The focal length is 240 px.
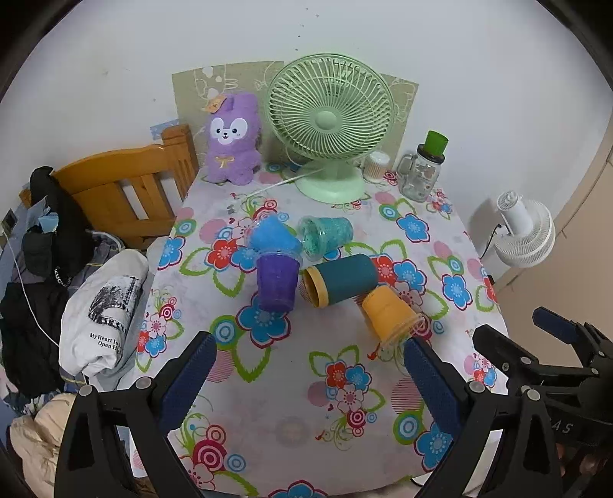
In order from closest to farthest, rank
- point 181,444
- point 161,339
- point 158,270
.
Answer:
point 181,444, point 161,339, point 158,270

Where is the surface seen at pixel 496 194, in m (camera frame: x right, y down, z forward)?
(0.754, -0.292, 0.691)

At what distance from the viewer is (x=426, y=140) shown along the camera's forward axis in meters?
0.441

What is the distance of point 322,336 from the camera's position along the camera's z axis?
34.8 cm

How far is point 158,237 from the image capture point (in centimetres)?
72.6

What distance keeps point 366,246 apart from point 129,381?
61.0 centimetres

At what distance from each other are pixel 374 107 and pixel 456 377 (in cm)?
36.6

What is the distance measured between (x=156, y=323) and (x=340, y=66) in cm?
49.7

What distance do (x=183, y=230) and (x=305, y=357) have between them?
0.351 meters

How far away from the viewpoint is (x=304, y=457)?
24.3 centimetres

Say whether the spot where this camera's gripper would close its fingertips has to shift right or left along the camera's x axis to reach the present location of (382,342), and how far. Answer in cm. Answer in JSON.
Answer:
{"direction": "right", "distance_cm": 10.6}

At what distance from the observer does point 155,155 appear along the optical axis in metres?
0.480

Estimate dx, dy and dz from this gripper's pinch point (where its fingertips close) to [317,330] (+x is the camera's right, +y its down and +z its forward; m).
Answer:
(0.013, 0.062, 0.222)

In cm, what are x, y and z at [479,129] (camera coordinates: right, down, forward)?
(51.8, -42.1, 48.3)

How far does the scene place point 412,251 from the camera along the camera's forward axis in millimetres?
457

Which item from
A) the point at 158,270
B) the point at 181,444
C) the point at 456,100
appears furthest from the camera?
the point at 456,100

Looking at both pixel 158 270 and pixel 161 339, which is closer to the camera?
pixel 161 339

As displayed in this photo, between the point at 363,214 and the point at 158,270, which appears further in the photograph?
the point at 363,214

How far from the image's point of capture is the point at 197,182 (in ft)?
1.753

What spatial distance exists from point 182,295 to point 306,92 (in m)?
0.388

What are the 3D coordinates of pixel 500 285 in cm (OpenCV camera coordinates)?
(125.3, 11.7, 115.8)

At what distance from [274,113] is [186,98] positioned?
0.288m

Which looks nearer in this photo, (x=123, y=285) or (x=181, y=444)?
(x=181, y=444)

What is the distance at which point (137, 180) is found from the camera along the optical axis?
53.7cm

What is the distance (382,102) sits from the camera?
288 millimetres

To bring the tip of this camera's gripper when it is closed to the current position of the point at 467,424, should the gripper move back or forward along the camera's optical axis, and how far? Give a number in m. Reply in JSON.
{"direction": "back", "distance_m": 0.083}

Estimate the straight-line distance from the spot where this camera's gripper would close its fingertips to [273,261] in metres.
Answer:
0.219
